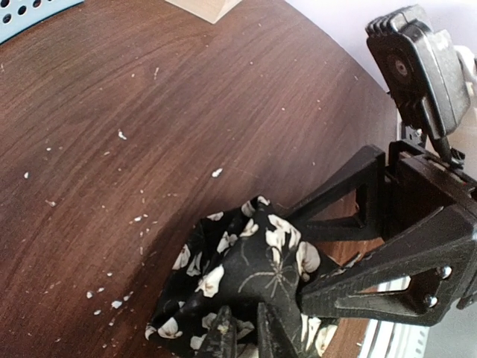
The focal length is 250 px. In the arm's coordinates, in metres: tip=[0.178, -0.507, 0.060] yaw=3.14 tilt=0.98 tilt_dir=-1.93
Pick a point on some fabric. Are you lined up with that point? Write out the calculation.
Fabric: at (244, 257)
Where the gripper would land if it went straight down: (247, 314)
Offset right in the picture ≈ -0.007 m
Offset up in the picture ≈ 0.023 m
Picture right, in the arm's axes = (cos(yaw), sin(yaw)) = (cos(3.14), sin(3.14)) = (-1.000, 0.002)
Picture up, in the arm's axes = (-sin(yaw), cos(yaw)) = (-0.002, -1.000)
Move = offset right · picture right + offset up · picture up = -0.007 · (-1.000, 0.002) + 0.023 · (-0.002, -1.000) = (0.007, -0.023) m
Goal = tip + move = (0.178, -0.507) + (0.007, -0.023) = (0.185, -0.530) m
Distance to move = √(0.007² + (-0.023)²) = 0.024 m
Lined up (within 0.02 m)? 0.024 ≥ 0.02, so no
